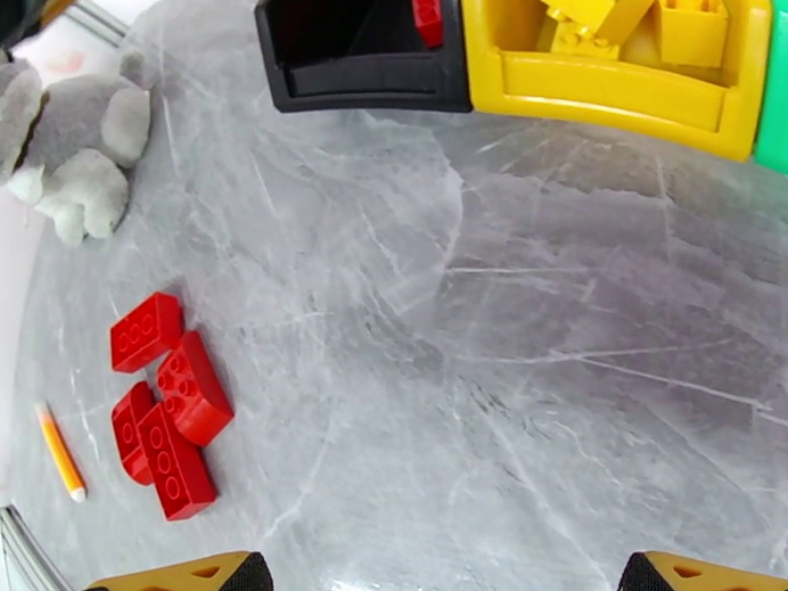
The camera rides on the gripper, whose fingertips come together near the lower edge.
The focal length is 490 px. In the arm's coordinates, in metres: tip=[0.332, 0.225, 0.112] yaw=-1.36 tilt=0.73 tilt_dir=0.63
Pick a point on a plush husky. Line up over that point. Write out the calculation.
Plush husky: pixel (60, 145)
Where the gripper would land: (536, 507)
Error right in the image: about -0.322 m
Error up in the image: about 0.236 m
Image right, in the arm's axes = (cos(yaw), sin(yaw)) = (cos(-1.36), sin(-1.36)) = (0.209, -0.978)
Image up, in the arm's axes = (-sin(yaw), cos(yaw)) = (0.978, 0.209)
Move = error right * image right + error up * image up = -0.322 * (0.209, -0.978) + 0.236 * (0.978, 0.209) = (0.164, 0.364) m
New position = tip + move = (0.332, 0.225) + (0.164, 0.364) = (0.496, 0.589) m
Distance to move = sqrt(0.164^2 + 0.364^2) = 0.399 m
Lined up before the move (within 0.02 m)? 0.399 >= 0.02, so no
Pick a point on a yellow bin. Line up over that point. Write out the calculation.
Yellow bin: pixel (696, 107)
Where the gripper would land: (536, 507)
Error right in the image: about 0.080 m
Error up in the image: about 0.145 m
Image right, in the arm's axes = (cos(yaw), sin(yaw)) = (cos(-1.36), sin(-1.36)) = (0.209, -0.978)
Image up, in the arm's axes = (-sin(yaw), cos(yaw)) = (0.978, 0.209)
Move = error right * image right + error up * image up = 0.080 * (0.209, -0.978) + 0.145 * (0.978, 0.209) = (0.159, -0.048) m
New position = tip + move = (0.332, 0.225) + (0.159, -0.048) = (0.491, 0.177) m
Distance to move = sqrt(0.159^2 + (-0.048)^2) = 0.166 m
Lined up before the move (within 0.02 m)? 0.166 >= 0.02, so no
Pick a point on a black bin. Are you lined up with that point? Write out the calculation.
Black bin: pixel (338, 32)
Where the gripper would land: (536, 507)
Error right in the image: about -0.095 m
Error up in the image: about 0.264 m
Image right, in the arm's axes = (cos(yaw), sin(yaw)) = (cos(-1.36), sin(-1.36)) = (0.209, -0.978)
Image up, in the arm's axes = (-sin(yaw), cos(yaw)) = (0.978, 0.209)
Move = error right * image right + error up * image up = -0.095 * (0.209, -0.978) + 0.264 * (0.978, 0.209) = (0.238, 0.148) m
New position = tip + move = (0.332, 0.225) + (0.238, 0.148) = (0.570, 0.373) m
Distance to move = sqrt(0.238^2 + 0.148^2) = 0.280 m
Lined up (within 0.02 m)? 0.280 >= 0.02, so no
